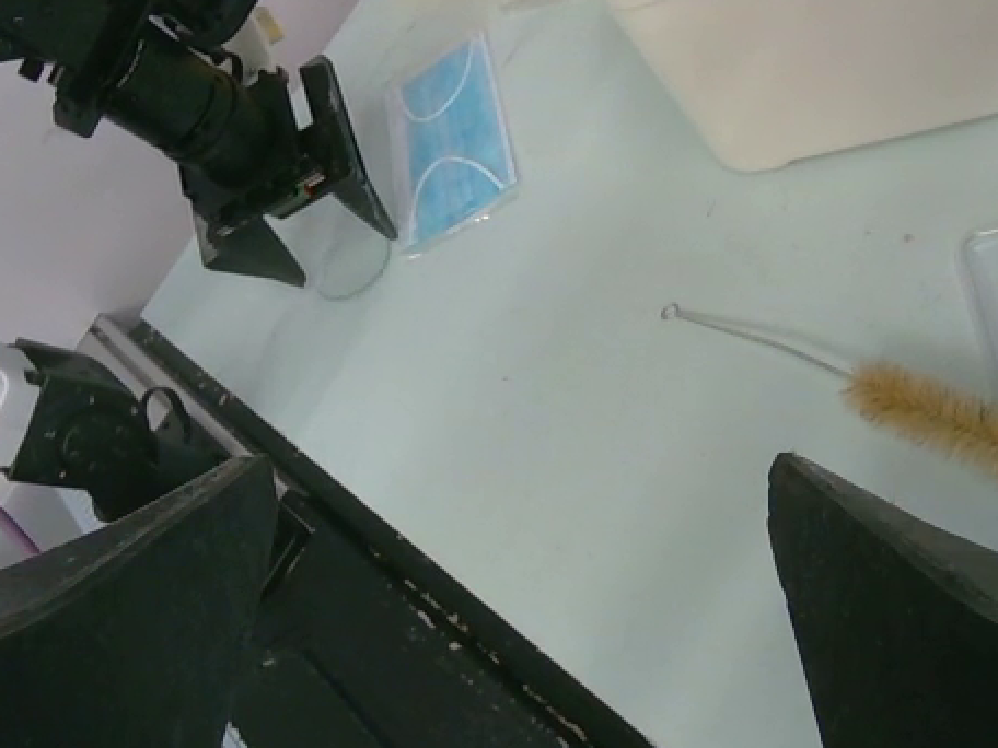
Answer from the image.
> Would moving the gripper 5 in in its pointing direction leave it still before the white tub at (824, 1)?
Yes.
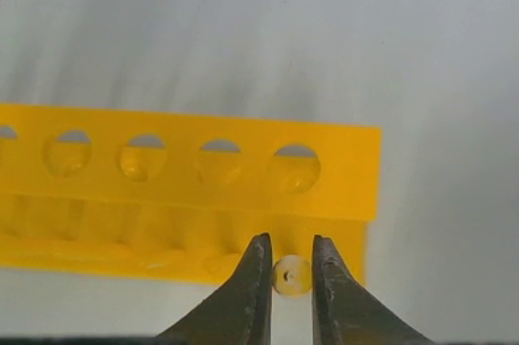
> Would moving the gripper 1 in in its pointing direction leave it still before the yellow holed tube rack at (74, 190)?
Yes.
